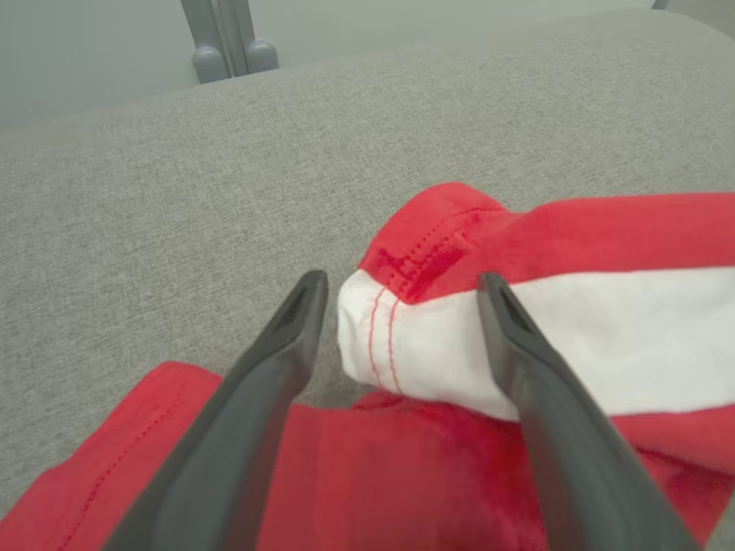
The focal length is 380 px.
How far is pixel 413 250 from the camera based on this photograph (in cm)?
11.3

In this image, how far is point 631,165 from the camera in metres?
0.22

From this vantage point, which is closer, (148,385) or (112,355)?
(148,385)

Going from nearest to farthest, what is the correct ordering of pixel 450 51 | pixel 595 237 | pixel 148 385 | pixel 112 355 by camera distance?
pixel 595 237 < pixel 148 385 < pixel 112 355 < pixel 450 51

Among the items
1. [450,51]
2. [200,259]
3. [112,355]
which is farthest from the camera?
[450,51]

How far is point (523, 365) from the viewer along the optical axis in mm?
74

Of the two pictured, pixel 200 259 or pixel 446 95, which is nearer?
pixel 200 259

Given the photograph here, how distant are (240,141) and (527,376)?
200 millimetres

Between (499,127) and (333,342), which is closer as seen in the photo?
(333,342)

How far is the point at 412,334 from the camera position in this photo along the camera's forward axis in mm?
102

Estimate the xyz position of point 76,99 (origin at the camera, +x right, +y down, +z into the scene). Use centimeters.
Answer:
(-35.6, -21.6, 45.8)

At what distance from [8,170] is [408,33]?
21.85 inches

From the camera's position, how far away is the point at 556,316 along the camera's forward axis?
0.319ft

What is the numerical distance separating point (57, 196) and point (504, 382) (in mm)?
220

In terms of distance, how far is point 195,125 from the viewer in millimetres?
222

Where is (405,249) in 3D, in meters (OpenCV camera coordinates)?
(0.012, -0.008, 0.114)

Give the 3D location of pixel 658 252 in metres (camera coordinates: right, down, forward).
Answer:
(0.082, -0.006, 0.099)

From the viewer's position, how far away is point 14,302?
15.5cm

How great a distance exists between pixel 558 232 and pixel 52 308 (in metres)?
0.19

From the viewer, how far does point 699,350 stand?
3.48 inches

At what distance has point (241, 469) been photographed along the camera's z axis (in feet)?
0.21

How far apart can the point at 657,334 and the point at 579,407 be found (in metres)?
0.05

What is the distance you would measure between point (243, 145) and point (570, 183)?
7.41 inches
